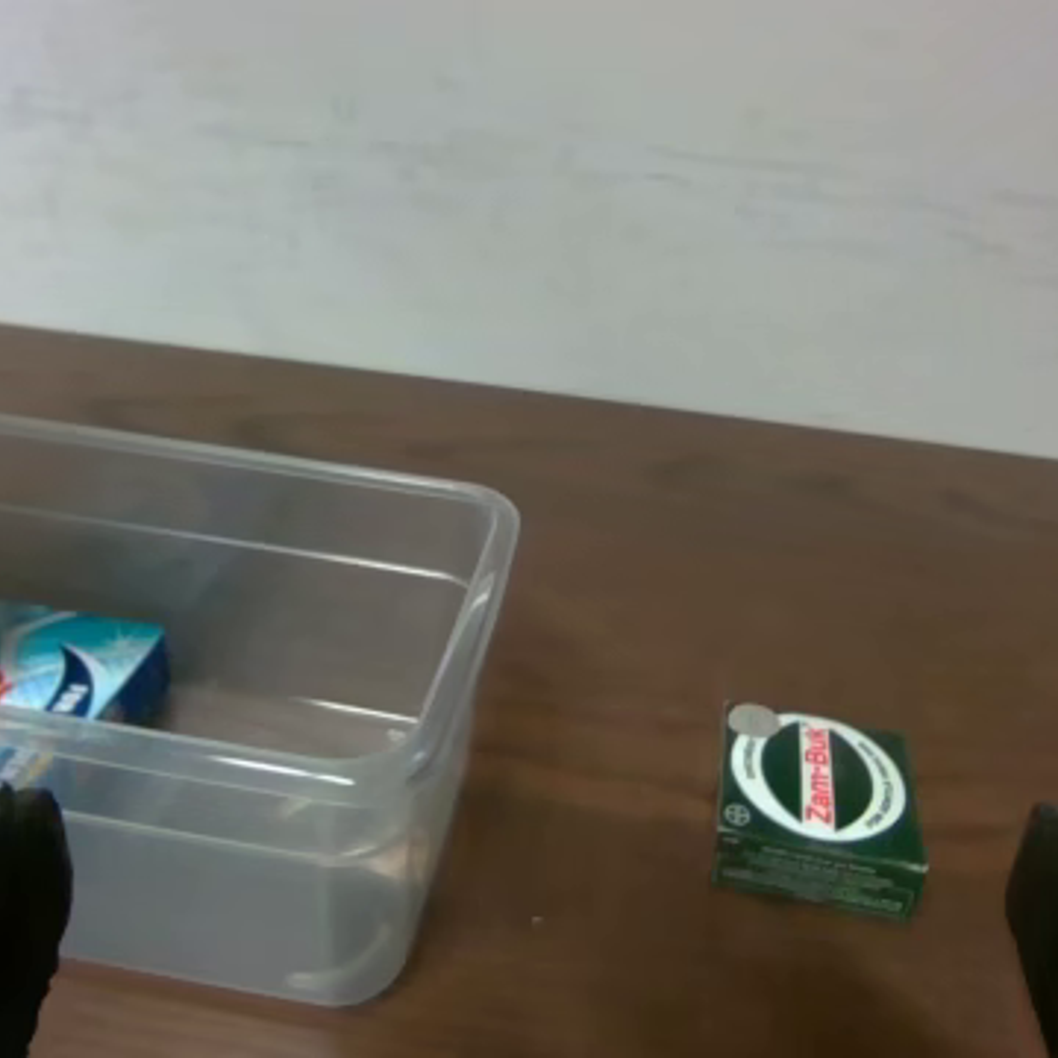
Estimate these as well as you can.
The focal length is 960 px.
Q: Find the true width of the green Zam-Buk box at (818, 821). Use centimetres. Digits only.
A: 6.0
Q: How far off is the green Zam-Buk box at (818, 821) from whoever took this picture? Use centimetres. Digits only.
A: 29.1
